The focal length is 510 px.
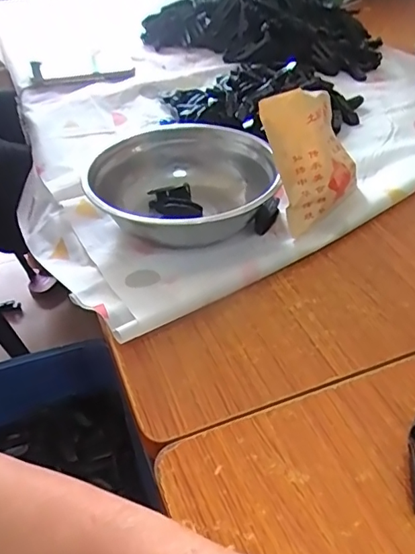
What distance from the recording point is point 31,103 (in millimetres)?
779

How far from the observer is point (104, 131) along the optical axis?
709 millimetres

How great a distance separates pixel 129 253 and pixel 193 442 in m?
0.215

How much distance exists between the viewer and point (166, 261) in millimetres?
501

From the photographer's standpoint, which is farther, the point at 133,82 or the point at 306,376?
the point at 133,82

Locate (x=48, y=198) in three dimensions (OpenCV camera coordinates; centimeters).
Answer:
(-18.5, -9.1, 59.7)

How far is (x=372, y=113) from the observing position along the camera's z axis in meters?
0.743

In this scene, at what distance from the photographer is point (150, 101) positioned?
0.776m

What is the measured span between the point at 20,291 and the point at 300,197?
0.966m

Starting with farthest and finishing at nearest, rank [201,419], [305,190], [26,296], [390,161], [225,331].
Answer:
[26,296] > [390,161] > [305,190] > [225,331] > [201,419]

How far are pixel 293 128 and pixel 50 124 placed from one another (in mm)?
360

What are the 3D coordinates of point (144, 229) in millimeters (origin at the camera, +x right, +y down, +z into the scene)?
(-60, -44, 481)

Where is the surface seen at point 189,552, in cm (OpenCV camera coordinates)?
(-0.9, 14.1, 26.1)

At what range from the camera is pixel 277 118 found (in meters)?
0.482

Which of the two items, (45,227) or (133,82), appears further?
(133,82)

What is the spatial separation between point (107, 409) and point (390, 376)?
1.785ft

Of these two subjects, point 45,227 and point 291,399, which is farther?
point 45,227

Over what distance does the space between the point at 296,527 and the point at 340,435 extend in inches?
2.96

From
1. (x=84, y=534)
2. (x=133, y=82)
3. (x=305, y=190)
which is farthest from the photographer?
(x=133, y=82)

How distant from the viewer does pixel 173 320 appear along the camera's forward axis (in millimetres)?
445

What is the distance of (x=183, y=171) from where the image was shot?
1.998 ft

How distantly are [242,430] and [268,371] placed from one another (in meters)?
0.058

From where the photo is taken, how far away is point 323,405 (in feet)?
1.279
